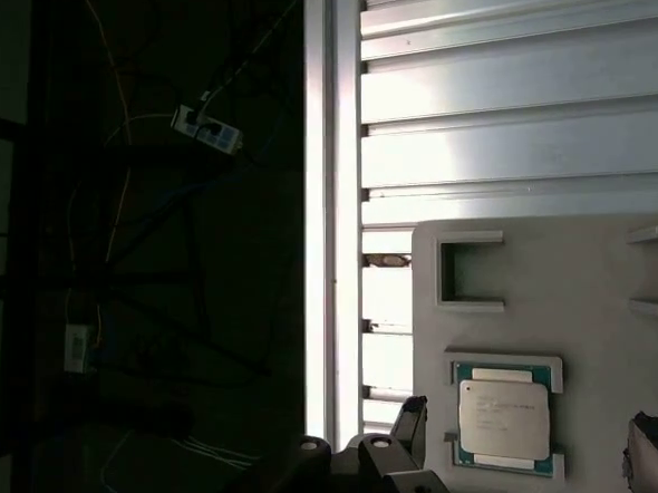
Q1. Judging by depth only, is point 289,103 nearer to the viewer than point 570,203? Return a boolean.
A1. False

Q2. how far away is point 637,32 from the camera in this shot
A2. The camera is separated from point 637,32 by 0.7 feet.

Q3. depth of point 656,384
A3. Measured from the camera, point 656,384 is 0.6 feet away.

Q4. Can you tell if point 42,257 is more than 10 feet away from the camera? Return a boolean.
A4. False

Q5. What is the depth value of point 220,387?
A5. Seen from the camera, point 220,387 lies at a depth of 4.3 feet.

